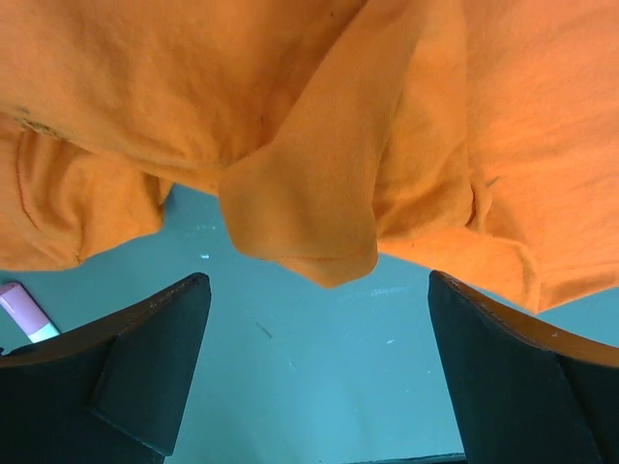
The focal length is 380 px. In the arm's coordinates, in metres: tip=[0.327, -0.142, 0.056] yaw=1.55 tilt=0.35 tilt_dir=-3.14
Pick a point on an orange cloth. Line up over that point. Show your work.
Orange cloth: pixel (439, 134)
Spot straight below the gripper: (318, 229)
Gap right in the image: about 0.044 m
Gap up in the image: about 0.054 m
Image right, in the arm's axes = (cos(yaw), sin(yaw)) = (cos(1.55), sin(1.55)) = (0.021, 1.000)
Image up, in the arm's axes = (-sin(yaw), cos(yaw)) = (-1.000, 0.021)
Move = gap right * image right + gap up * image up = 0.044 * (0.021, 1.000) + 0.054 * (-1.000, 0.021) = (-0.053, 0.045) m
Goal = tip + move = (0.327, -0.142) + (-0.053, 0.045) = (0.274, -0.097) m
Length of the move = sqrt((-0.053)^2 + 0.045^2) = 0.070 m
Lined up before the move (within 0.02 m)? 0.070 >= 0.02, so no
